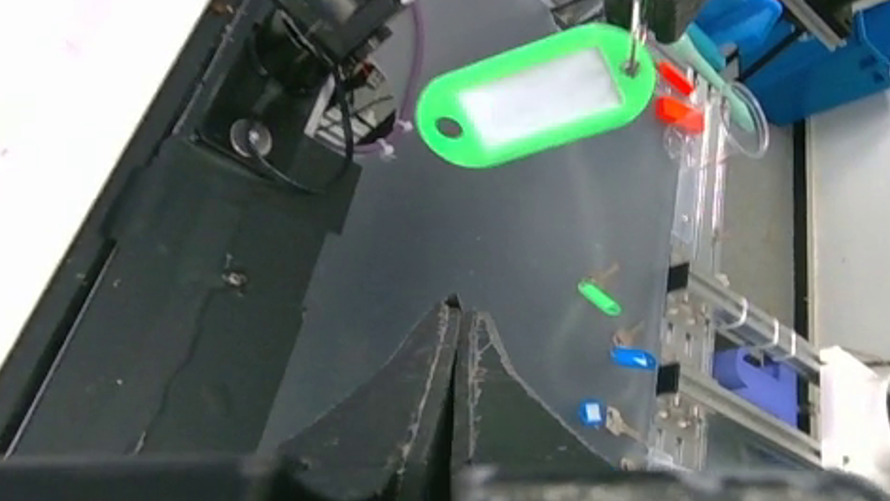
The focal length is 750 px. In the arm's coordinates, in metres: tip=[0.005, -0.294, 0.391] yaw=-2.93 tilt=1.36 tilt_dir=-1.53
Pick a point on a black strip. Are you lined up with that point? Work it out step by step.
Black strip: pixel (0, 416)
Where the gripper would land if it went straight down: (71, 468)
Gap right in the image ≈ -0.041 m
Gap up in the image ≈ 0.024 m
Image right, in the arm's axes = (cos(yaw), sin(yaw)) = (cos(-2.93), sin(-2.93)) = (-0.978, -0.210)
Image up, in the arm's axes = (-sin(yaw), cos(yaw)) = (0.210, -0.978)
Move = gap right × image right + gap up × image up = -0.041 × (-0.978, -0.210) + 0.024 × (0.210, -0.978) = (0.045, -0.015) m
Target = tip + move = (0.005, -0.294) + (0.045, -0.015) = (0.050, -0.309) m
Length of the move = √(0.045² + (-0.015)²) = 0.047 m
Lined up (within 0.02 m)? 0.047 ≥ 0.02, so no
